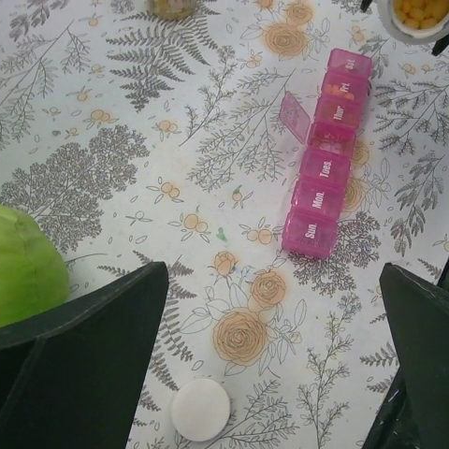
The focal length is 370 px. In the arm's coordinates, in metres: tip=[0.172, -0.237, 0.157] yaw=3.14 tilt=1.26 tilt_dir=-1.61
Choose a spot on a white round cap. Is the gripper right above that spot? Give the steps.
White round cap: pixel (201, 407)
Going straight down, the gripper lands at: (256, 319)
Gap right in the picture ≈ -0.036 m
Gap up in the picture ≈ -0.060 m
Picture right, in the arm's axes = (cos(yaw), sin(yaw)) = (cos(3.14), sin(3.14)) = (-1.000, 0.002)
Picture up, in the arm's axes = (-sin(yaw), cos(yaw)) = (-0.002, -1.000)
Move = gap right × picture right + gap up × picture up = -0.036 × (-1.000, 0.002) + (-0.060) × (-0.002, -1.000) = (0.036, 0.060) m
New position = tip + move = (0.172, -0.237) + (0.036, 0.060) = (0.208, -0.177) m
Distance to move = √(0.036² + 0.060²) = 0.070 m
Lined up (within 0.02 m)? 0.070 ≥ 0.02, so no
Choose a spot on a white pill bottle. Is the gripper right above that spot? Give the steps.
White pill bottle: pixel (411, 36)
Going straight down, the gripper lands at: (256, 319)
Gap right in the picture ≈ 0.073 m
Gap up in the picture ≈ 0.131 m
Picture right, in the arm's axes = (cos(yaw), sin(yaw)) = (cos(3.14), sin(3.14)) = (-1.000, 0.002)
Picture up, in the arm's axes = (-sin(yaw), cos(yaw)) = (-0.002, -1.000)
Move = gap right × picture right + gap up × picture up = 0.073 × (-1.000, 0.002) + 0.131 × (-0.002, -1.000) = (-0.073, -0.131) m
New position = tip + move = (0.172, -0.237) + (-0.073, -0.131) = (0.099, -0.368) m
Distance to move = √((-0.073)² + (-0.131)²) = 0.150 m
Lined up (within 0.02 m)? 0.150 ≥ 0.02, so no
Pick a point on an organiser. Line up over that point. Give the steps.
Organiser: pixel (319, 191)
Going straight down, the gripper lands at: (256, 319)
Gap right in the picture ≈ 0.046 m
Gap up in the picture ≈ 0.095 m
Picture right, in the arm's axes = (cos(yaw), sin(yaw)) = (cos(3.14), sin(3.14)) = (-1.000, 0.002)
Picture up, in the arm's axes = (-sin(yaw), cos(yaw)) = (-0.002, -1.000)
Move = gap right × picture right + gap up × picture up = 0.046 × (-1.000, 0.002) + 0.095 × (-0.002, -1.000) = (-0.046, -0.095) m
New position = tip + move = (0.172, -0.237) + (-0.046, -0.095) = (0.126, -0.332) m
Distance to move = √((-0.046)² + (-0.095)²) = 0.106 m
Lined up before moving (within 0.02 m)? 0.106 ≥ 0.02, so no
